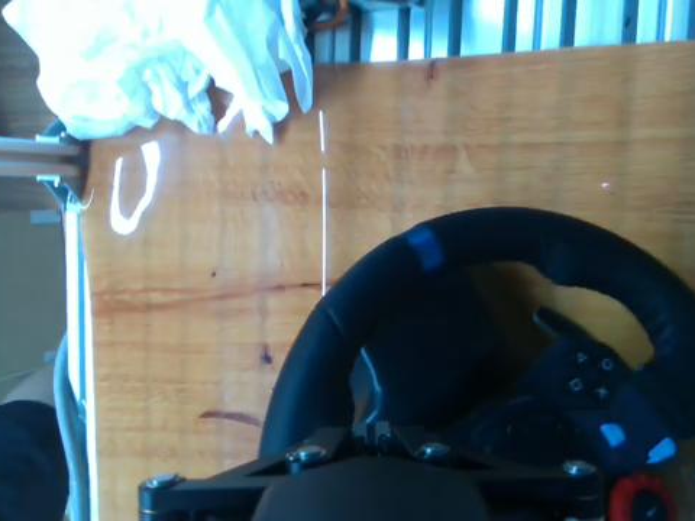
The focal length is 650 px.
What's the distance to the spot at <78, 128> from the camera position? In cm, please.
=> It's roughly 59.0 cm from the lens.
Taking 110 cm as the threshold, is the spot at <52, 297> beyond it from the camera? (yes/no)
=> Yes
The spot at <327, 229> vs the spot at <322, 332>: is the first one nearer the camera? (yes/no)
=> No
the depth at the spot at <151, 400>? In cm, please.
=> I'd estimate 62.1 cm.
